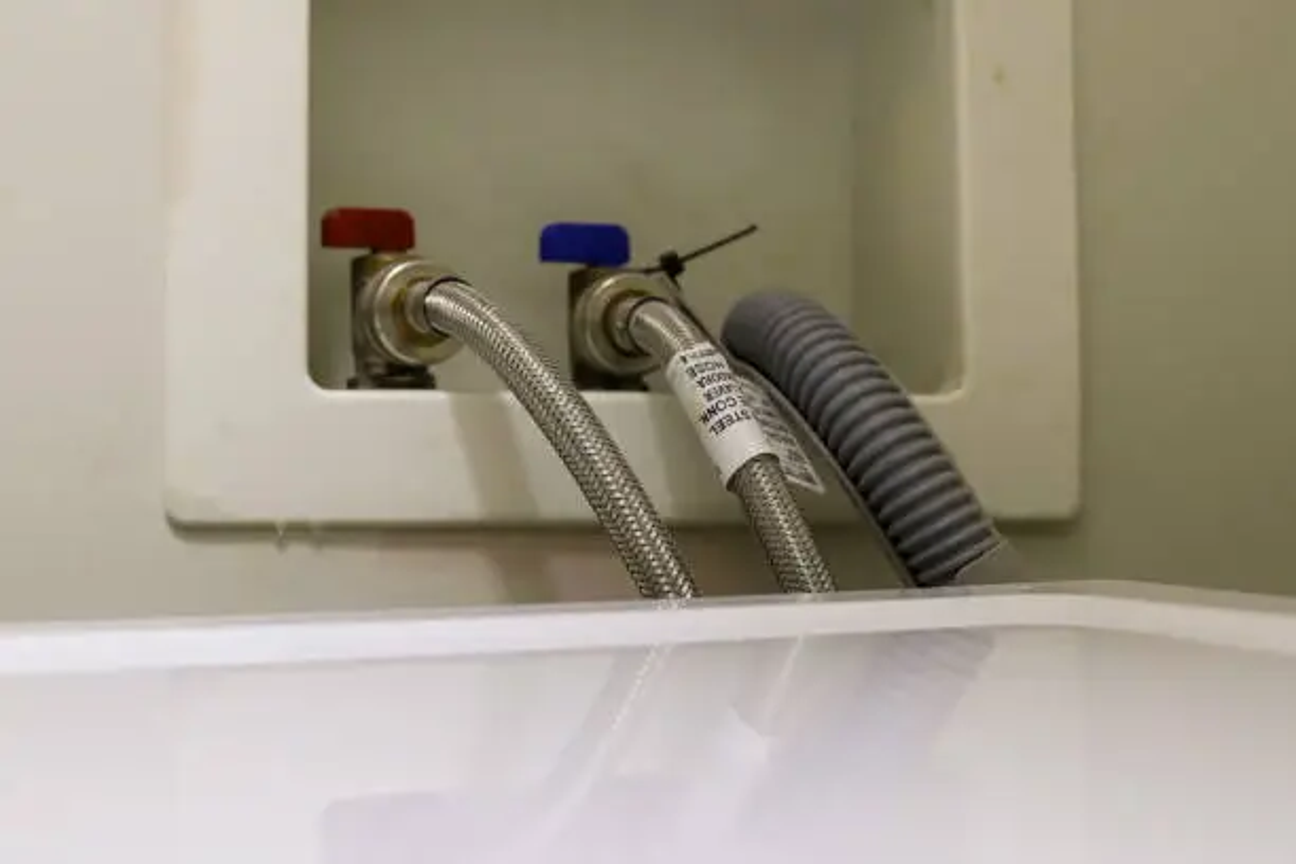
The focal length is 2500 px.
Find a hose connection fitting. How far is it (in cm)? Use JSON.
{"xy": [403, 314], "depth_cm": 77.3}
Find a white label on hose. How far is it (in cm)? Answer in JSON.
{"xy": [716, 409], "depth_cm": 74.1}
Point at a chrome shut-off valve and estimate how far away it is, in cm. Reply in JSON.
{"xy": [388, 299], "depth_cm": 77.4}
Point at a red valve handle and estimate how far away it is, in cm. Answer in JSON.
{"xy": [367, 229], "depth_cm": 78.3}
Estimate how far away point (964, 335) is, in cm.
83.2
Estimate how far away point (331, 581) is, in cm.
76.4
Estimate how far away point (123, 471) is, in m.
0.750
